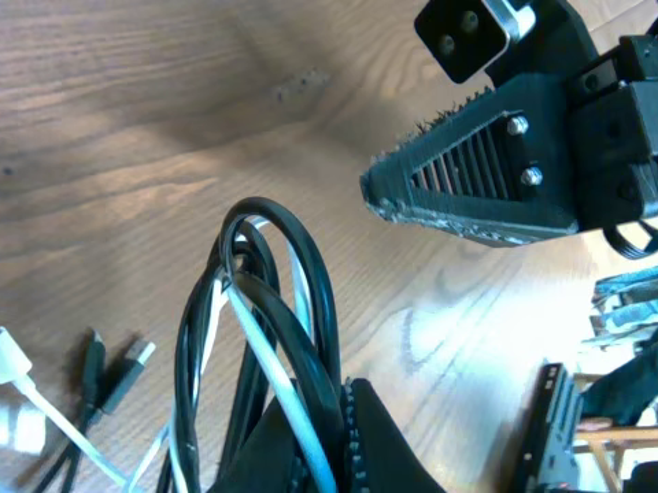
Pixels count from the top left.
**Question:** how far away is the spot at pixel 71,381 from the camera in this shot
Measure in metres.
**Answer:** Close to 0.214 metres.

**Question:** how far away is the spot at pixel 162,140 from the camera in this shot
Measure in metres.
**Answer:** Close to 0.286 metres.

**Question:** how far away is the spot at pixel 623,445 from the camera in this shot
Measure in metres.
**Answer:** Close to 1.649 metres.

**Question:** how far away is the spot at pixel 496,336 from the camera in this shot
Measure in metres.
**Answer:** Close to 0.507 metres.

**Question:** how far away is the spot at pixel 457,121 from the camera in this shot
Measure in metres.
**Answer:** Close to 0.169 metres.

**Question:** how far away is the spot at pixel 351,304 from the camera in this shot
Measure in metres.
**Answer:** Close to 0.361 metres.

